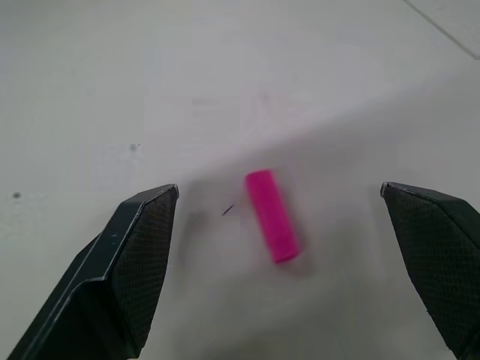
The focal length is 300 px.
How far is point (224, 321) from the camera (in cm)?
9.3
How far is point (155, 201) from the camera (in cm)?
8.2
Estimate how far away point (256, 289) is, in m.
0.100
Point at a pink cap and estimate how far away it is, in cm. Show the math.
Pixel: (271, 217)
Edges: (256, 171), (290, 261)
Apparent span = √((290 − 256)² + (261 − 171)²) = 96 px
Physical span ≈ 3.6 cm
Distance from the camera = focal length × physical span ÷ apparent span = 300 × 3.6 ÷ 96 = 11.2 cm
